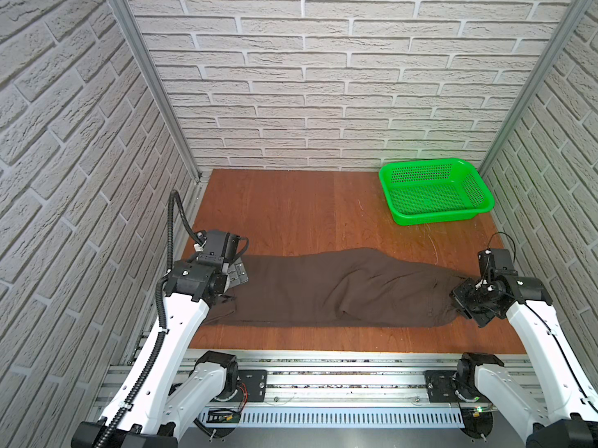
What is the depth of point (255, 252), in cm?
101.2
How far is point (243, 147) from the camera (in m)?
1.18
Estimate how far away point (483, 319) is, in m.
0.70
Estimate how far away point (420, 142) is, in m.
1.17
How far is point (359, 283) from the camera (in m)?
0.89
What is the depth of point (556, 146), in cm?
87.8
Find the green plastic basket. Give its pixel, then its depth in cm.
(431, 190), 119.9 cm
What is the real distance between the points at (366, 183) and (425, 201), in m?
0.24
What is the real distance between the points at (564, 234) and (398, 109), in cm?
63.5
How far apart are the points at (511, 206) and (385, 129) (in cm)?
54.0
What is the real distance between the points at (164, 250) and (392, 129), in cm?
93.4
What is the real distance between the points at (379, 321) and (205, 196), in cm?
79.9
